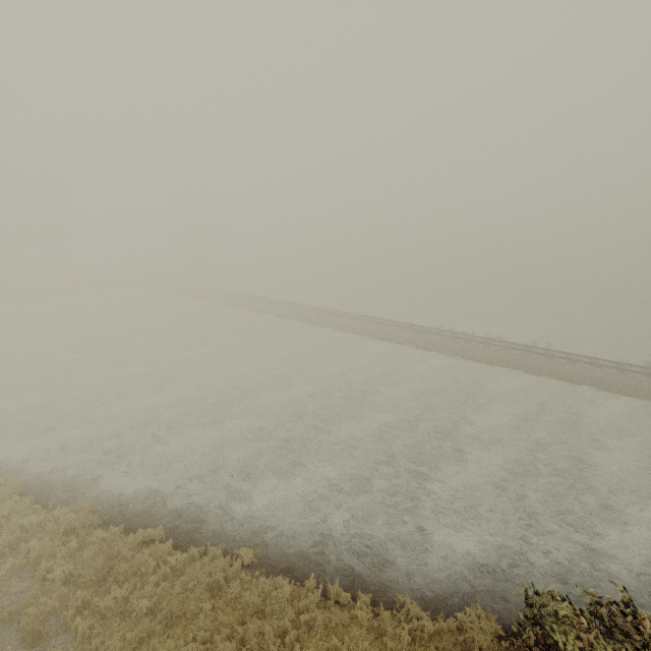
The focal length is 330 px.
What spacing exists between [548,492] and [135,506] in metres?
14.7

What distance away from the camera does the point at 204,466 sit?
12891mm

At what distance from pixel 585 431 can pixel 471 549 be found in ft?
36.6

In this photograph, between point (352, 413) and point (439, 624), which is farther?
point (352, 413)

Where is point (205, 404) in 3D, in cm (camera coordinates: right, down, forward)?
(-653, 431, 1778)

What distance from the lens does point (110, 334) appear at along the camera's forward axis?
29.3 m

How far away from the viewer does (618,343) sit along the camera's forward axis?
1267 inches

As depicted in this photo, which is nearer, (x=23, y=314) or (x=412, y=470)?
(x=412, y=470)

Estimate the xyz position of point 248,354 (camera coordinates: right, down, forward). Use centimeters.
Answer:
(-613, 232, 2600)

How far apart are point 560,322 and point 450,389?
29.1 metres

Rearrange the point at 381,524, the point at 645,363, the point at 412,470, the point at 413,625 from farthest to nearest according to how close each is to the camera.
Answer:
the point at 645,363, the point at 412,470, the point at 381,524, the point at 413,625

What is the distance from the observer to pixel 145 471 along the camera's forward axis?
12422 millimetres

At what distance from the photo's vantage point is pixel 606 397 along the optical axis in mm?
20391

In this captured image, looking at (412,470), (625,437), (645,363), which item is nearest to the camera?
(412,470)

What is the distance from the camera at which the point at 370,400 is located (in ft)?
62.0

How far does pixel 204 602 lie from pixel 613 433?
19445 millimetres

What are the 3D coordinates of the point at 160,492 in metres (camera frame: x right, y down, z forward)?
(-5.76, 5.83, 11.34)

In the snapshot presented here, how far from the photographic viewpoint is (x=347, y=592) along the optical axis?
8.28m

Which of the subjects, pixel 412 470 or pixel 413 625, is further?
pixel 412 470

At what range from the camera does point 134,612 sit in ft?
24.1

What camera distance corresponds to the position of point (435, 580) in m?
8.75
